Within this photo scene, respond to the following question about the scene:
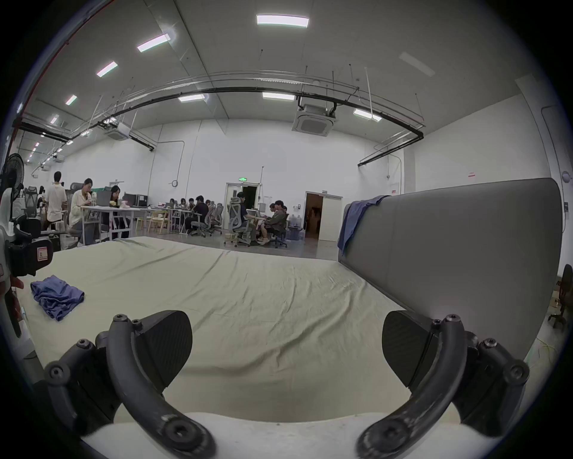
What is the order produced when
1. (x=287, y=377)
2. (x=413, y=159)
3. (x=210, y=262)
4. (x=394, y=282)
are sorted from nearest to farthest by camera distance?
(x=287, y=377) → (x=394, y=282) → (x=210, y=262) → (x=413, y=159)

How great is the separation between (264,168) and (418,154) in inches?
287.73

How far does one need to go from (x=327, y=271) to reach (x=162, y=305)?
0.956 m

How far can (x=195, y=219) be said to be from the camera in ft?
15.121

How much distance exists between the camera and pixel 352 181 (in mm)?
7430

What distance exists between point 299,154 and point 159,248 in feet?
23.776

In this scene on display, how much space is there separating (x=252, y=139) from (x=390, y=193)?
7.062m

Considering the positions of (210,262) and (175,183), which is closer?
(210,262)

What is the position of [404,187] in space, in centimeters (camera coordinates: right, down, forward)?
(523.6, -188.1, 621.1)

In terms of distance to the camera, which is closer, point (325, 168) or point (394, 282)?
point (394, 282)

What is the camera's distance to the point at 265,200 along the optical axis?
23.739ft

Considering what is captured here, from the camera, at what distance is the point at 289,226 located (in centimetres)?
653.6

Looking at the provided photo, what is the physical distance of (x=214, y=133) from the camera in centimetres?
683.0

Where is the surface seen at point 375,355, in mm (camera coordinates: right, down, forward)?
(236, 334, 328)

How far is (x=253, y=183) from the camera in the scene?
7.134 m

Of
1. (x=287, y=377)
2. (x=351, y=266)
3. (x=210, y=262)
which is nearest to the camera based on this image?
(x=287, y=377)

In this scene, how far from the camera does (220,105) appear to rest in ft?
18.002

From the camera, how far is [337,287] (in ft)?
2.697

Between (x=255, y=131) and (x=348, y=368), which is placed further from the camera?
(x=255, y=131)

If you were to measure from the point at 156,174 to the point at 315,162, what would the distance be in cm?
795.3

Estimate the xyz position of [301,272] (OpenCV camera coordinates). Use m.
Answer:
(0.098, 0.265, 1.037)

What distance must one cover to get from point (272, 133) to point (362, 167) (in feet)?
15.023

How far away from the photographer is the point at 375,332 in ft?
1.419
